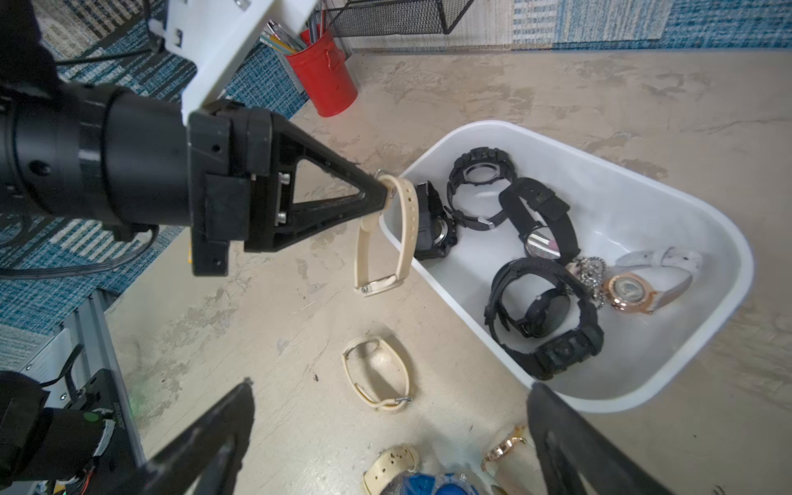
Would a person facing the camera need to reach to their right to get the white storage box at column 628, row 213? no
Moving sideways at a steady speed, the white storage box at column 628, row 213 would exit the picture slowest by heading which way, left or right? left
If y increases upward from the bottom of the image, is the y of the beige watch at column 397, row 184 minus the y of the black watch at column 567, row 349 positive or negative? positive
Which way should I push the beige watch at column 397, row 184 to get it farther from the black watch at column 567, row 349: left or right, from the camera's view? left
